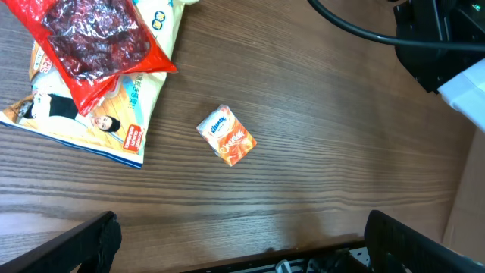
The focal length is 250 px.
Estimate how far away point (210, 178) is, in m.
0.36
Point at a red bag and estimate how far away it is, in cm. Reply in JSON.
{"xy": [92, 34], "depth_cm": 22.2}
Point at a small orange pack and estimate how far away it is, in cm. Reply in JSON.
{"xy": [221, 129], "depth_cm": 32.7}
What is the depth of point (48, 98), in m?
0.22
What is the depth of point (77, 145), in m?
0.25
